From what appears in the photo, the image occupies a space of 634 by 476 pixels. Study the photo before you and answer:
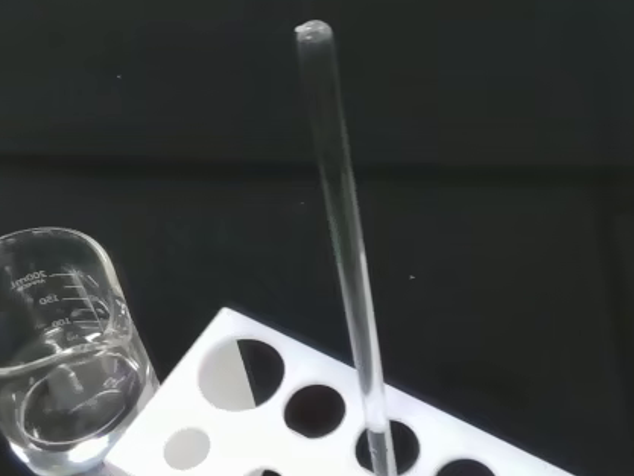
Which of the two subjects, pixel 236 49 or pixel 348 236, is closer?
pixel 348 236

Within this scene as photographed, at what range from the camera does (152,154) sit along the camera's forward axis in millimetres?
537

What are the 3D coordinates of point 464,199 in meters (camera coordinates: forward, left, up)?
(0.494, -0.079, 0.020)

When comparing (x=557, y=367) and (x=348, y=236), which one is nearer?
(x=348, y=236)

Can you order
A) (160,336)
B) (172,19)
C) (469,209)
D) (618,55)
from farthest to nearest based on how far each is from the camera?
1. (172,19)
2. (618,55)
3. (469,209)
4. (160,336)

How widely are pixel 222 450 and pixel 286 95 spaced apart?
0.291 meters

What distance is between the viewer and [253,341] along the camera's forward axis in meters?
0.352

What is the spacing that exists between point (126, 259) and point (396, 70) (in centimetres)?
20.2

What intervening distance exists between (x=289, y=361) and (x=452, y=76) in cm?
27.8

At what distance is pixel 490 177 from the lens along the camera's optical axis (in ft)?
1.650

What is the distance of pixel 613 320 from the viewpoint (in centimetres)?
43.9

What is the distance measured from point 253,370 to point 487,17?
330mm

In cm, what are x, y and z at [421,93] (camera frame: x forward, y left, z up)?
(55.0, -6.3, 8.7)

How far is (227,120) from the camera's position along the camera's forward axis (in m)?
0.550

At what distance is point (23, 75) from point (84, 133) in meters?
0.074

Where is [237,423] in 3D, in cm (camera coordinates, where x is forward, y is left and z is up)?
(32.2, 2.7, -6.3)

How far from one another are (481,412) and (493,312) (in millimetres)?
54

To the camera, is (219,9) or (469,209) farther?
(219,9)

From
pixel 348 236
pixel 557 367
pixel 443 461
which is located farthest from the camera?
pixel 557 367

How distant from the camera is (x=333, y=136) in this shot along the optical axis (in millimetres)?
219

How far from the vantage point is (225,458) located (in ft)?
1.031

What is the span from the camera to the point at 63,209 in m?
0.515

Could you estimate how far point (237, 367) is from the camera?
356 millimetres
